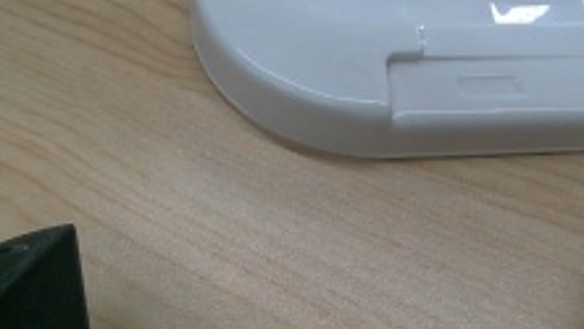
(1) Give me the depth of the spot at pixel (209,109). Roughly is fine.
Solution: about 120 millimeters
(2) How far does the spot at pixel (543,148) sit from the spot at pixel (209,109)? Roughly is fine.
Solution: about 67 millimeters
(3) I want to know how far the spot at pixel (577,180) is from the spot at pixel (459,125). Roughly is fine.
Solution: about 26 millimeters
